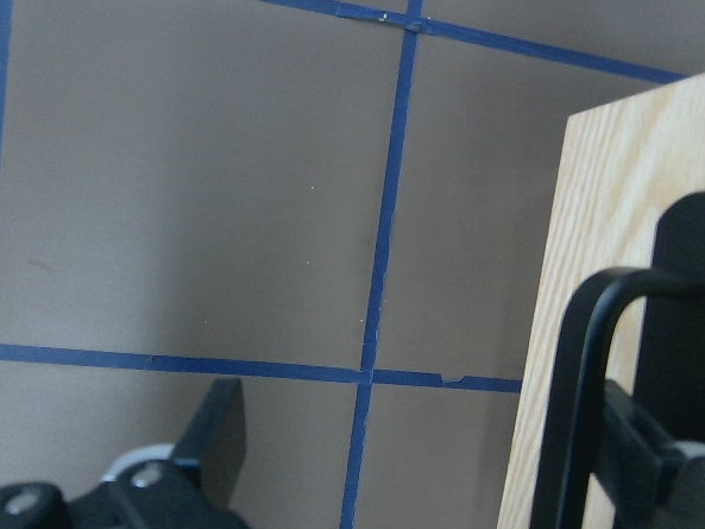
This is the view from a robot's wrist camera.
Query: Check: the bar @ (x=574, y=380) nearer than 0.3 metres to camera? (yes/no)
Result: Yes.
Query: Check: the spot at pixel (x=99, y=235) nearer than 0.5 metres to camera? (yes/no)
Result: Yes.
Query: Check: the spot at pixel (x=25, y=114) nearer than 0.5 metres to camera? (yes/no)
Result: Yes.
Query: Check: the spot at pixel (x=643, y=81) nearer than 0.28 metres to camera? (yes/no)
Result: No.
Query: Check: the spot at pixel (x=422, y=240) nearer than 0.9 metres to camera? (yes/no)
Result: Yes.
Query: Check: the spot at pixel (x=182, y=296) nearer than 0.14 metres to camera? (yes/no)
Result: No.
